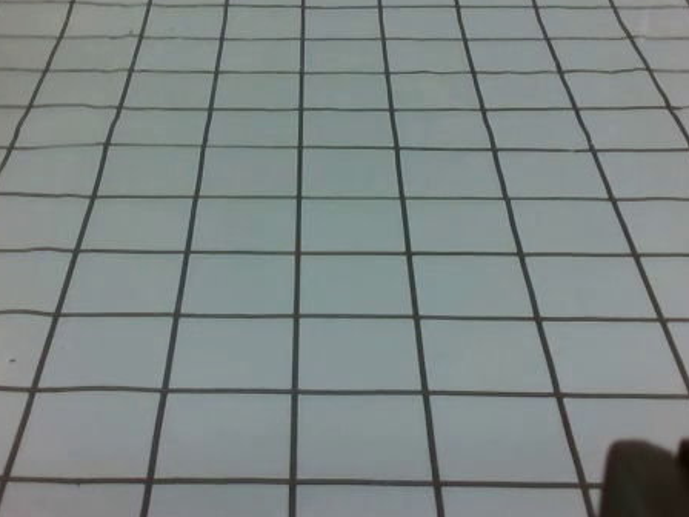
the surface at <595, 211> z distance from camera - 396 mm
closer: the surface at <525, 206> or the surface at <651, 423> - The surface at <651, 423>
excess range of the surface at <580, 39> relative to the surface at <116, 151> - 96 mm
